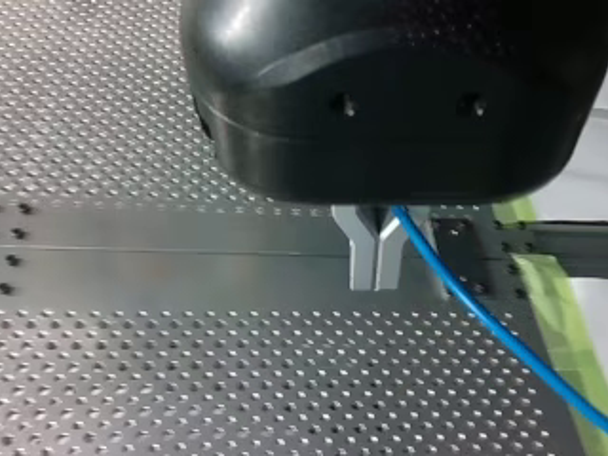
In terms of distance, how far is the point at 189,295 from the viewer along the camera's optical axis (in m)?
0.550

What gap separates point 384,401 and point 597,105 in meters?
0.565

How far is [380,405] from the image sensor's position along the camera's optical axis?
20.15 inches

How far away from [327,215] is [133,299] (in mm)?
218

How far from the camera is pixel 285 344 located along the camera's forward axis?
0.534 meters

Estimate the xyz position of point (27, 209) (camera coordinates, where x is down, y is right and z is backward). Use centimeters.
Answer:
(-1.7, -27.0, -58.4)

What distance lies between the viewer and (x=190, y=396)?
0.492m

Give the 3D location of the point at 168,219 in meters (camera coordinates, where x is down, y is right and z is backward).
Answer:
(-0.009, -0.138, -0.598)

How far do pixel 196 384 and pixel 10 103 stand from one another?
394mm

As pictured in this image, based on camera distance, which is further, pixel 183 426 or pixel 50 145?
pixel 50 145

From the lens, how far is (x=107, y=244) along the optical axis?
57.2 cm

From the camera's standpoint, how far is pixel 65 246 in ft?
1.851

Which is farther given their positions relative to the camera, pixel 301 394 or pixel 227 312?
pixel 227 312

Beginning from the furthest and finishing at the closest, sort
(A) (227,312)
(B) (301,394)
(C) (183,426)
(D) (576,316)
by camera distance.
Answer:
(D) (576,316)
(A) (227,312)
(B) (301,394)
(C) (183,426)

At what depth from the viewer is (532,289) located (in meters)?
0.604

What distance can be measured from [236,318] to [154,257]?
103 millimetres

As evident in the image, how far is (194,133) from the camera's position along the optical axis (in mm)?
673
